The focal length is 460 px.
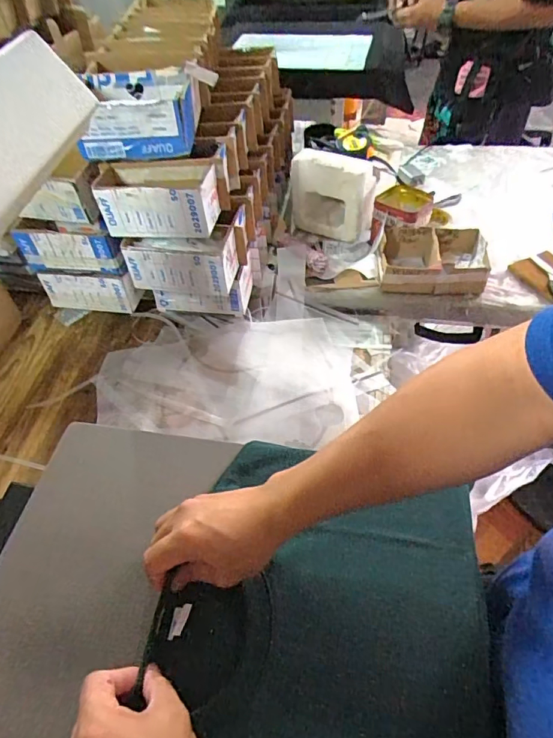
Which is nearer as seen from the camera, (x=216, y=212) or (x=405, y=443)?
(x=405, y=443)

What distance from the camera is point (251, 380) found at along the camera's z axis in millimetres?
721

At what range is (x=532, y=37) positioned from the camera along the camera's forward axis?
42.48 inches

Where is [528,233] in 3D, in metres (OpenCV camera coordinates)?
(0.555, -0.298, 1.020)

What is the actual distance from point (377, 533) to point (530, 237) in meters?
0.866

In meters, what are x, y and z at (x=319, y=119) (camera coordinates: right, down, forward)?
(0.133, -0.775, 1.433)

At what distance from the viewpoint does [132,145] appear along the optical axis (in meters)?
0.639

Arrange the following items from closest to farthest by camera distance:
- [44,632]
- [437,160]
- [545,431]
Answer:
[545,431] < [44,632] < [437,160]

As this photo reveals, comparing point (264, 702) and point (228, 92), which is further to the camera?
point (228, 92)

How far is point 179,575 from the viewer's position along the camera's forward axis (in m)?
0.392

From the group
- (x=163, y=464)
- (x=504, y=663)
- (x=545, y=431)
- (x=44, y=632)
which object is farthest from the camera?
(x=163, y=464)

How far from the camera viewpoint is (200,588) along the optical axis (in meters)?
0.410

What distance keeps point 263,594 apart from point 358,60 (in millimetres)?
1288

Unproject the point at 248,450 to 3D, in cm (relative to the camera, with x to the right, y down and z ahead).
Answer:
(-3.1, 9.0, 50.6)

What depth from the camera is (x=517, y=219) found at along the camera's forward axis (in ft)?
3.267

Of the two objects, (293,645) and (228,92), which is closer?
(293,645)

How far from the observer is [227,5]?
175.4cm

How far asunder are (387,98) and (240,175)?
2.448 ft

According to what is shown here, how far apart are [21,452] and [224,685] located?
0.475 meters

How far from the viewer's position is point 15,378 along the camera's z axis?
2.532 feet

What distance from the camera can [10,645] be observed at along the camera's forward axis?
0.404 m

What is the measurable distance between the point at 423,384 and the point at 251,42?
1.404 m

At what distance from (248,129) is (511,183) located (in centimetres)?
62.5
